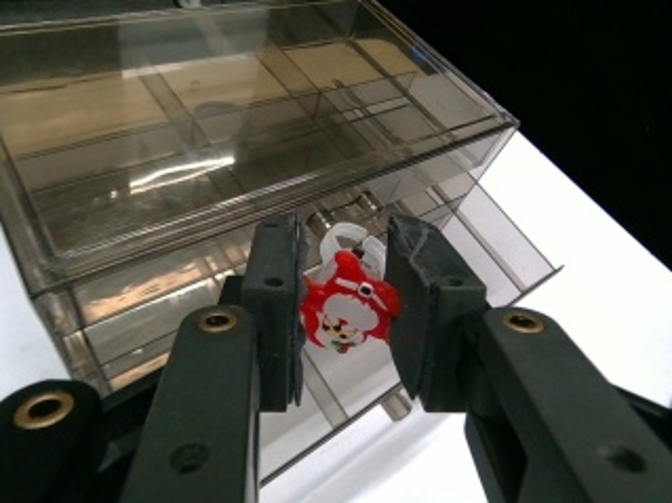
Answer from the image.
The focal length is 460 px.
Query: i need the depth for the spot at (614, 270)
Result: 0.358 meters
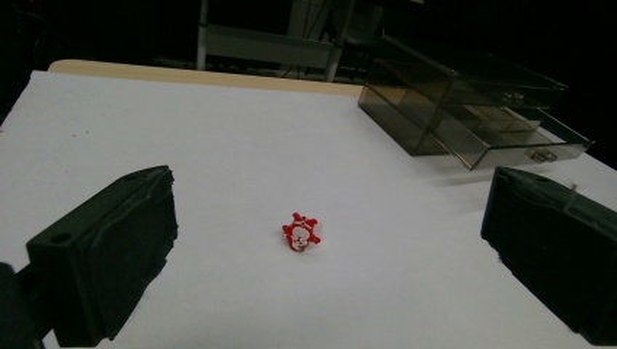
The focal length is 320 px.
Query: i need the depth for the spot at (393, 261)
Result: 0.243 meters
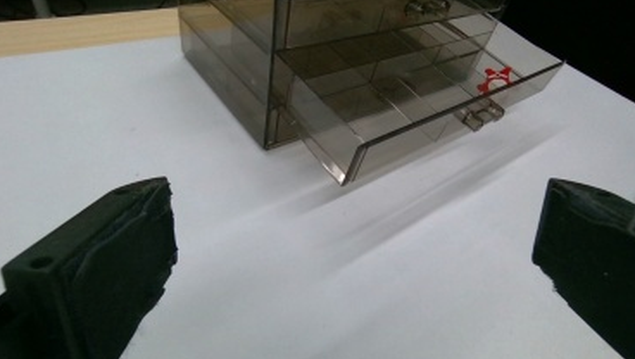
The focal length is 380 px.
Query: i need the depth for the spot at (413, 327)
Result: 0.185 meters
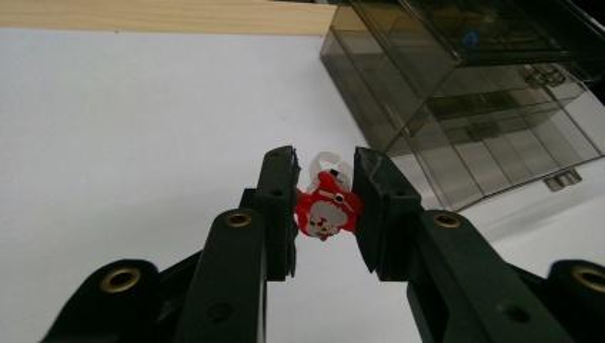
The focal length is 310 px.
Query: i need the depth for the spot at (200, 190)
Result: 0.211 meters
